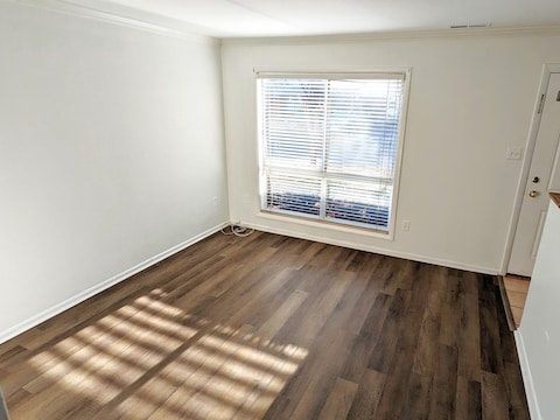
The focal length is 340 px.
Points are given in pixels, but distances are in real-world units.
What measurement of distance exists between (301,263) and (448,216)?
160 cm

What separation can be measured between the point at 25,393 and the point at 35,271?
2.92ft

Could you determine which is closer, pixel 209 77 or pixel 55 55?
pixel 55 55

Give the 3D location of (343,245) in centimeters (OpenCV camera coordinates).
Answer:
(77, 42, 404)

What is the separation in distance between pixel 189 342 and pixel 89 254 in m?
1.23

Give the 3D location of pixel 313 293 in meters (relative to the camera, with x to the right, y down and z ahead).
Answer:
(0.31, 0.76, 3.09)

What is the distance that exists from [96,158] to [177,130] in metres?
0.94

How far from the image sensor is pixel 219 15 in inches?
108

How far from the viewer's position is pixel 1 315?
252 cm

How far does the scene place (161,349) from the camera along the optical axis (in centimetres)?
244

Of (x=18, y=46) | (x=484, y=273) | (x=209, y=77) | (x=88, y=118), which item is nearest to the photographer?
(x=18, y=46)

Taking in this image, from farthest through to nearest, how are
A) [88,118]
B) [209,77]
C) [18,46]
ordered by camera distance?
[209,77]
[88,118]
[18,46]

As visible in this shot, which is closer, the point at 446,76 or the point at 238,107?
the point at 446,76

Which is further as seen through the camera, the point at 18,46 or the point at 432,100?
the point at 432,100

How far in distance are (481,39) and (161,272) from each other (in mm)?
3637

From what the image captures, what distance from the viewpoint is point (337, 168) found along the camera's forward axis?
390 centimetres

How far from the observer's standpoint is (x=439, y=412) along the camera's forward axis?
73.5 inches

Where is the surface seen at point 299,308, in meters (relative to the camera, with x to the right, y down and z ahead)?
(0.17, 0.83, 2.87)

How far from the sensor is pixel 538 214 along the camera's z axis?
119 inches

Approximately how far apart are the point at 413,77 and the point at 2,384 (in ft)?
12.7

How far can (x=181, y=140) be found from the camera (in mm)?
3729

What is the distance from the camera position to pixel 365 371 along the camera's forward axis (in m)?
2.18

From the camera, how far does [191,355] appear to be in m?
2.37
